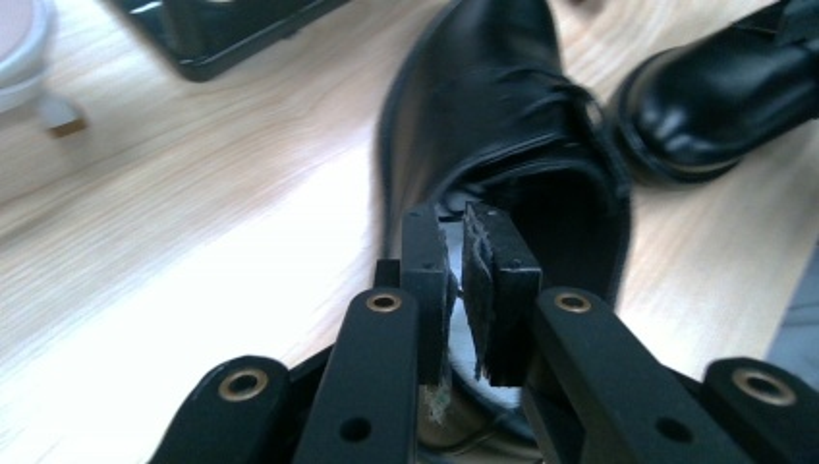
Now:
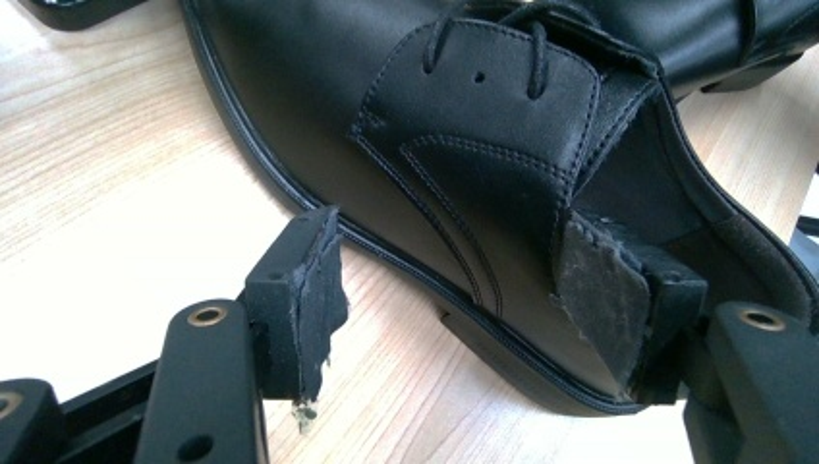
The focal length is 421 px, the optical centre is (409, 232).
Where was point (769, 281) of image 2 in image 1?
moved
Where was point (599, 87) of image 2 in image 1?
moved
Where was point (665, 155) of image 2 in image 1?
moved
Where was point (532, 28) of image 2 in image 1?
[561, 91]
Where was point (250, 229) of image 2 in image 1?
[331, 237]
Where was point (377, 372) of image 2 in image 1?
hidden
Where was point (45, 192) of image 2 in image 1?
[183, 206]
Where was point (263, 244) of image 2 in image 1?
[341, 250]
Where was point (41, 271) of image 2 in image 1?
[182, 266]
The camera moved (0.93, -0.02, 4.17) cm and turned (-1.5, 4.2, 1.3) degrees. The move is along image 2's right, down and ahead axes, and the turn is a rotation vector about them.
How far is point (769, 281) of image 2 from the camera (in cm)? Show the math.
Same point in image 1: it moved, so can't triangulate
Depth by eye ~ 13.7 cm
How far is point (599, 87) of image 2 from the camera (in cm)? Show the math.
Same point in image 1: it moved, so can't triangulate
Depth by eye ~ 11.3 cm
